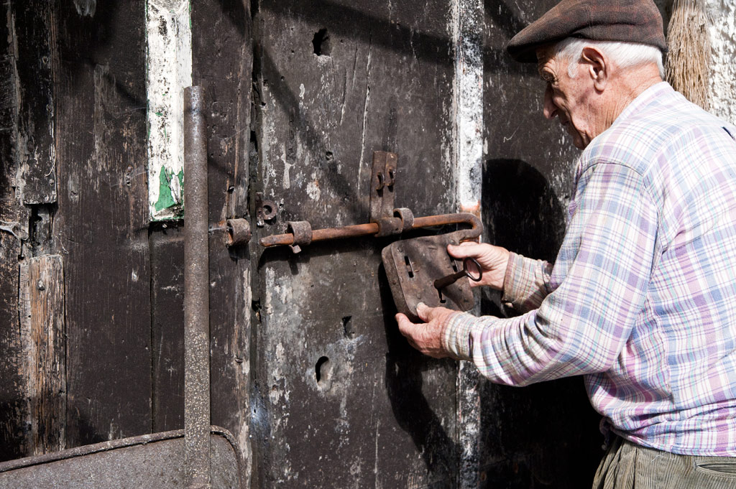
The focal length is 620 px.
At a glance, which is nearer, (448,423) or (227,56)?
(227,56)

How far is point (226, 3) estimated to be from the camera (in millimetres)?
1335

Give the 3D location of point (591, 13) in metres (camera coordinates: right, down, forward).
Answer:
(0.47, -0.48, 1.30)

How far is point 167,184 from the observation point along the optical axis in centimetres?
141

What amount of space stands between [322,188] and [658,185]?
739 mm

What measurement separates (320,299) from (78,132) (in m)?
0.68

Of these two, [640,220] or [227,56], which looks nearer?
[640,220]

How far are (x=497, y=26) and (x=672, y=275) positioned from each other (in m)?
0.99

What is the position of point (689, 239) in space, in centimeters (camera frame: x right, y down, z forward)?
(60, -1, 117)

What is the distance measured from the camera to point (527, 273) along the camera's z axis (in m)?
1.67

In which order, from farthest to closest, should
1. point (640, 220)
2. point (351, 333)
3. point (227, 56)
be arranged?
point (351, 333)
point (227, 56)
point (640, 220)

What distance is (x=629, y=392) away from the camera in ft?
4.18

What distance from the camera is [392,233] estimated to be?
1547 millimetres

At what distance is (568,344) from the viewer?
45.7 inches

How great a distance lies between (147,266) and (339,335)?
0.50 meters

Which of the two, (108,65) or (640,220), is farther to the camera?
(108,65)

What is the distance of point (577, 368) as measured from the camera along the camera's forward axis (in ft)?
3.93

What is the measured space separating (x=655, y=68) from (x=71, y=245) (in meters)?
1.38

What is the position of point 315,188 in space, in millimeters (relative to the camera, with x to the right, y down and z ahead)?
(-126, -134, 1492)

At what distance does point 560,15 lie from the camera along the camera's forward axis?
136 centimetres

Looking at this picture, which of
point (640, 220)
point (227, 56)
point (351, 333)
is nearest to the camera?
point (640, 220)

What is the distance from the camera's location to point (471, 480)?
191 cm

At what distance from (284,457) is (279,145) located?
740mm
